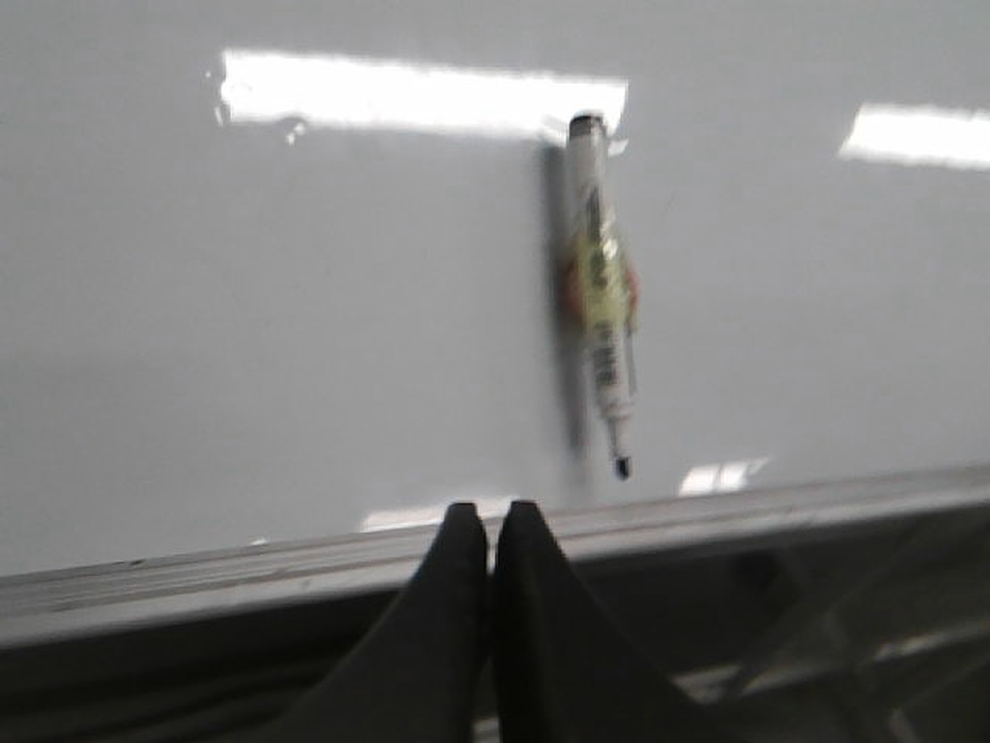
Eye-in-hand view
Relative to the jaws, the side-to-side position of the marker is 4.0 cm right.
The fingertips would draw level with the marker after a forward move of 17.2 cm.
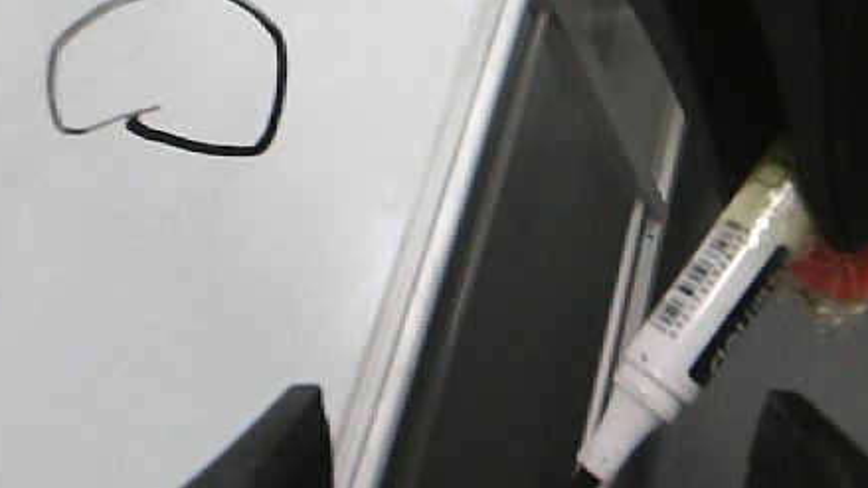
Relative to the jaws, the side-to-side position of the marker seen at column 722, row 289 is 3.2 cm right.
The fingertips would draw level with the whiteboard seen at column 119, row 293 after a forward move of 20.2 cm.
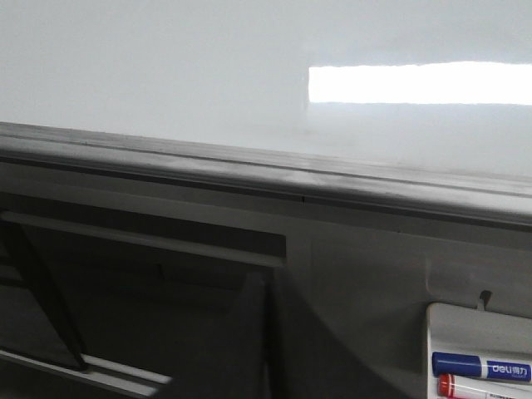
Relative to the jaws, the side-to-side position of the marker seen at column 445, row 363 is 13.2 cm right.
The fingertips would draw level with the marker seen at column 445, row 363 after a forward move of 13.9 cm.
